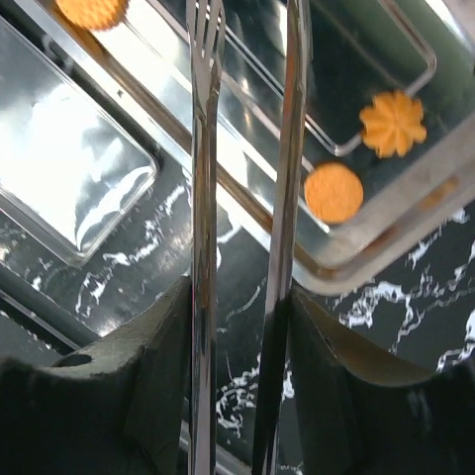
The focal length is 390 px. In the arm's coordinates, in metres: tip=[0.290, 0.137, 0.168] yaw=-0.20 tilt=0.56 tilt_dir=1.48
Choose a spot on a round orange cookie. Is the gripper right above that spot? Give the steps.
Round orange cookie: pixel (334, 195)
Where the gripper would land: (258, 204)
Offset right in the picture ~ 0.056 m
Offset up in the picture ~ 0.008 m
Picture right, in the arm's axes = (cos(yaw), sin(yaw)) = (cos(-0.20), sin(-0.20)) = (0.980, -0.199)
Picture up, in the arm's axes = (-sin(yaw), cos(yaw)) = (0.199, 0.980)
Move = offset right * picture right + offset up * picture up = 0.056 * (0.980, -0.199) + 0.008 * (0.199, 0.980) = (0.056, -0.003) m
Target = tip + move = (0.290, 0.137) + (0.056, -0.003) = (0.346, 0.134) m
Length of the move = sqrt(0.056**2 + (-0.003)**2) = 0.056 m
Lined up (within 0.02 m)? 0.056 >= 0.02, so no
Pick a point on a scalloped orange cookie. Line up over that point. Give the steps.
Scalloped orange cookie: pixel (86, 14)
Where the gripper would land: (258, 204)
Offset right in the picture ~ -0.112 m
Offset up in the picture ~ 0.131 m
Picture right, in the arm's axes = (cos(yaw), sin(yaw)) = (cos(-0.20), sin(-0.20)) = (0.980, -0.199)
Picture up, in the arm's axes = (-sin(yaw), cos(yaw)) = (0.199, 0.980)
Move = offset right * picture right + offset up * picture up = -0.112 * (0.980, -0.199) + 0.131 * (0.199, 0.980) = (-0.084, 0.151) m
Target = tip + move = (0.290, 0.137) + (-0.084, 0.151) = (0.206, 0.288) m
Length of the move = sqrt((-0.084)**2 + 0.151**2) = 0.173 m
Lined up to begin with (within 0.02 m)? 0.173 >= 0.02, so no
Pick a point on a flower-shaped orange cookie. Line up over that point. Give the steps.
Flower-shaped orange cookie: pixel (392, 123)
Where the gripper would land: (258, 204)
Offset right in the picture ~ 0.092 m
Offset up in the picture ~ 0.059 m
Picture right, in the arm's axes = (cos(yaw), sin(yaw)) = (cos(-0.20), sin(-0.20)) = (0.980, -0.199)
Picture up, in the arm's axes = (-sin(yaw), cos(yaw)) = (0.199, 0.980)
Move = offset right * picture right + offset up * picture up = 0.092 * (0.980, -0.199) + 0.059 * (0.199, 0.980) = (0.102, 0.040) m
Target = tip + move = (0.290, 0.137) + (0.102, 0.040) = (0.392, 0.177) m
Length of the move = sqrt(0.102**2 + 0.040**2) = 0.110 m
Lined up to begin with (within 0.02 m)? 0.110 >= 0.02, so no
